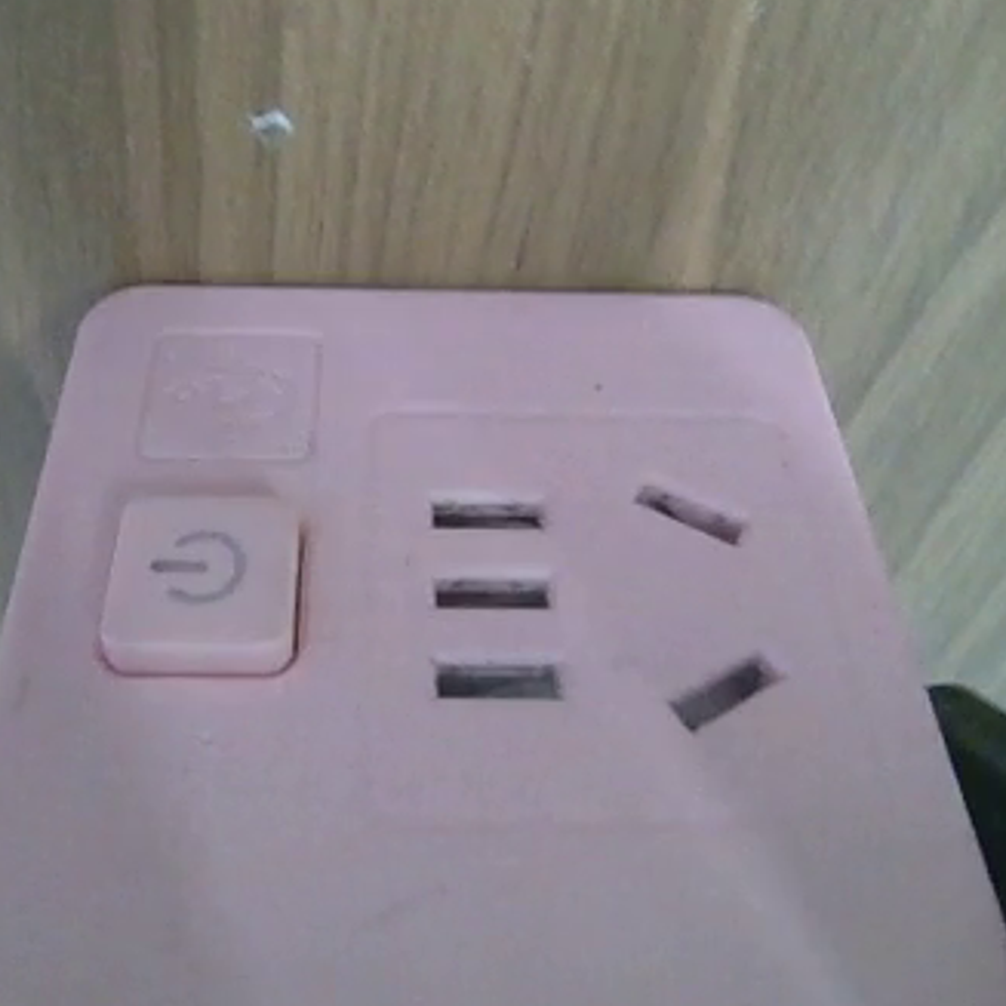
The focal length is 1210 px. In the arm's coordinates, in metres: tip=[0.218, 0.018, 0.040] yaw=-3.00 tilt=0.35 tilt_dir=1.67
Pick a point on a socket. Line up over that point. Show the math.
Socket: at (589, 779)
Where the gripper would land: (415, 457)
Error right in the image ≈ 0.010 m
Error up in the image ≈ 0.024 m, after correcting for the viewing angle (in raw pixels, the point is below the landing spot)
Image right, in the arm's axes = (cos(yaw), sin(yaw)) = (cos(-3.00), sin(-3.00)) = (-0.990, -0.141)
Image up, in the arm's axes = (-sin(yaw), cos(yaw)) = (0.141, -0.990)
Move = error right × image right + error up × image up = 0.010 × (-0.990, -0.141) + 0.024 × (0.141, -0.990) = (-0.007, -0.025) m
Target = tip + move = (0.218, 0.018) + (-0.007, -0.025) = (0.211, -0.007) m
Length of the move = √((-0.007)² + (-0.025)²) = 0.026 m
Lined up before moving (within 0.02 m)? 0.026 ≥ 0.02, so no
